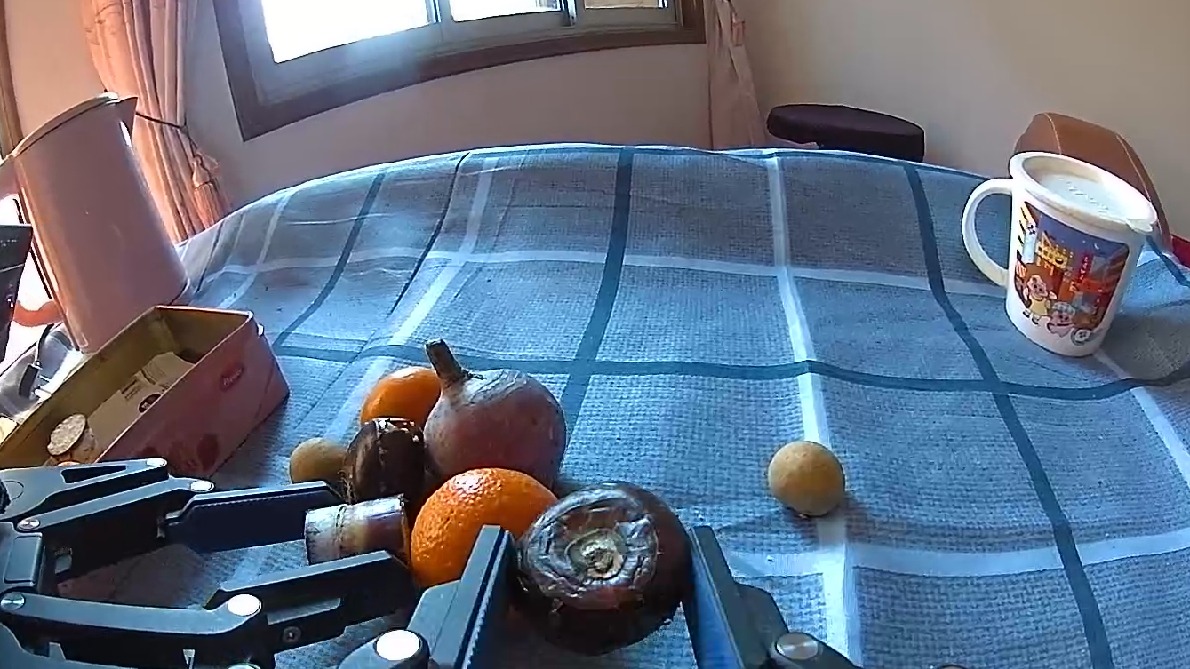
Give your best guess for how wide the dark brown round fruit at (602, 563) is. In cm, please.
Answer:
about 3.7 centimeters
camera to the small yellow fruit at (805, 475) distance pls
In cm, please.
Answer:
about 16.8 centimeters
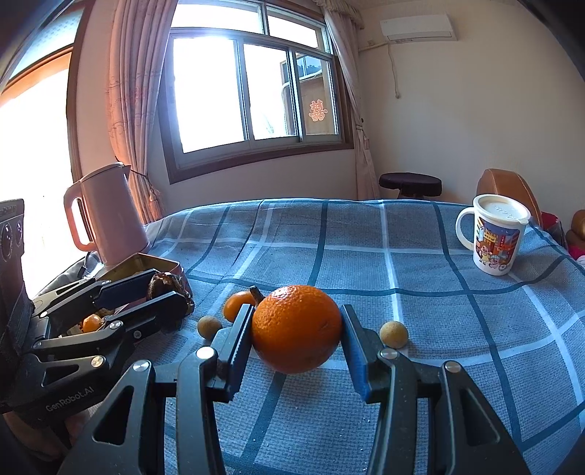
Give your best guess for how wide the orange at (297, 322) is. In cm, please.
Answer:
about 4.2 centimeters
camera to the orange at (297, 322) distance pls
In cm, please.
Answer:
about 9.3 centimeters
